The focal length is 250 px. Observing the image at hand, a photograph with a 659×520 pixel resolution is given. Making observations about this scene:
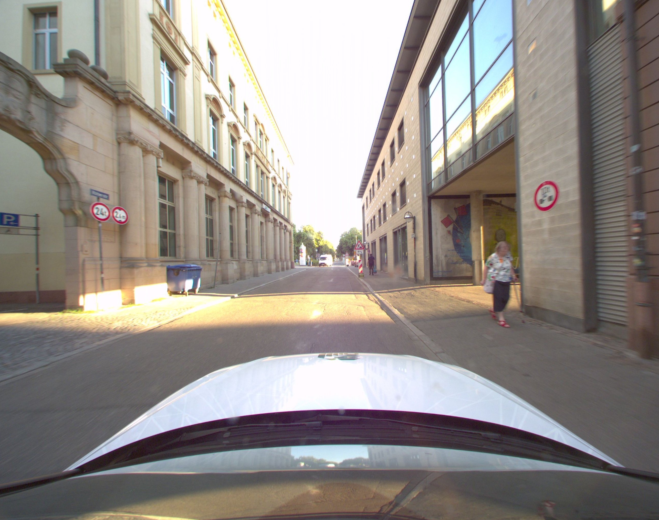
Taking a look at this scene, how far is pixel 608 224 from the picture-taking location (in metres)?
3.88

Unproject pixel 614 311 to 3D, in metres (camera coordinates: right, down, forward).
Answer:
(4.43, 0.79, 3.77)

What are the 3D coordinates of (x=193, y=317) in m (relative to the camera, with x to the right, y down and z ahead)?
(-3.95, 1.66, 7.31)

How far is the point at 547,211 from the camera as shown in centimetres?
474

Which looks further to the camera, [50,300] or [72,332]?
[50,300]

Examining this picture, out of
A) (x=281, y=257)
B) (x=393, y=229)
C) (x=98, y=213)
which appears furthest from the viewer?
(x=281, y=257)

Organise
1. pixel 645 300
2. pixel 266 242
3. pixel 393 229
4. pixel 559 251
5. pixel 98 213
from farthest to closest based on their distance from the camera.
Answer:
pixel 266 242 → pixel 393 229 → pixel 98 213 → pixel 559 251 → pixel 645 300

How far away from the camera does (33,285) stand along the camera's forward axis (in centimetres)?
894

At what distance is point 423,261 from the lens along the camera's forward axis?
38.8ft

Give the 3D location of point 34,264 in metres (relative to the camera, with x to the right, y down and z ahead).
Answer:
(-10.34, 0.15, 8.94)

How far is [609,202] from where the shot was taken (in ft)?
12.6

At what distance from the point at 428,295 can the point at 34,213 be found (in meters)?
14.3

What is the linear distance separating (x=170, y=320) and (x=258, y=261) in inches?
610

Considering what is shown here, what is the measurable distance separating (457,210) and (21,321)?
15.4 metres

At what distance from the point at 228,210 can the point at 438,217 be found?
12.9 metres

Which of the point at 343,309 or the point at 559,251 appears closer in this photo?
the point at 559,251

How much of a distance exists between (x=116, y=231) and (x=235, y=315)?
5475 millimetres

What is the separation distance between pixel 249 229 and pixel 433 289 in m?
16.8

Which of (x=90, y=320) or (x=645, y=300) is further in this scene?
(x=90, y=320)

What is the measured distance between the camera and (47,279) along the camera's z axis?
29.2 ft

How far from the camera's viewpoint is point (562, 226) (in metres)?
4.42

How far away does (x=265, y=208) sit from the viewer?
81.2 ft

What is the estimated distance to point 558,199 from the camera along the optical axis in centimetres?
447
